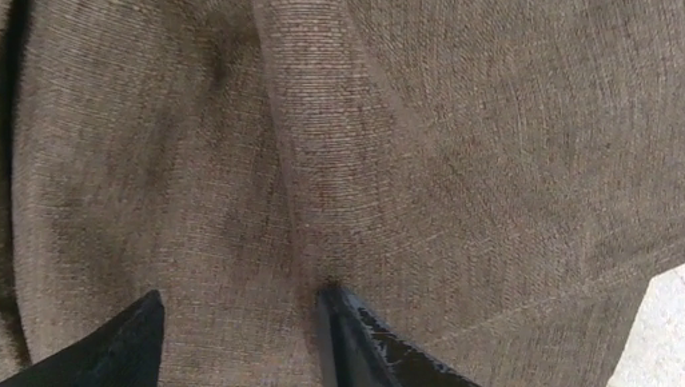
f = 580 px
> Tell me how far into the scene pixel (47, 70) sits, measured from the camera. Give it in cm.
The depth is 13.9 cm.
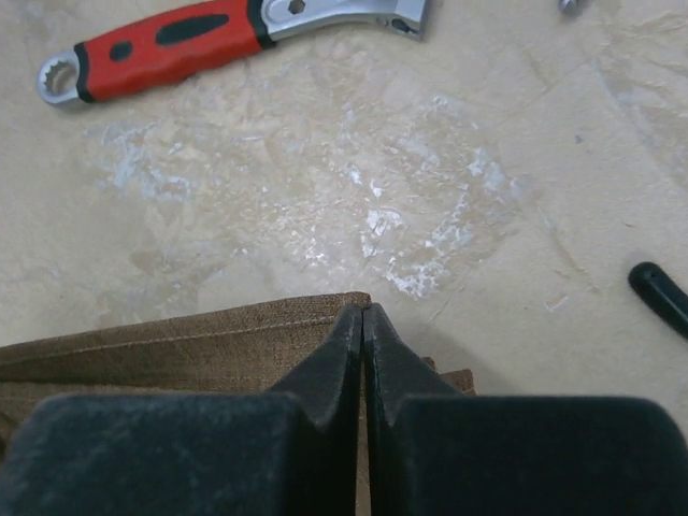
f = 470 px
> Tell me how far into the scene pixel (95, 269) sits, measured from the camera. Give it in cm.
The depth is 24.9 cm.
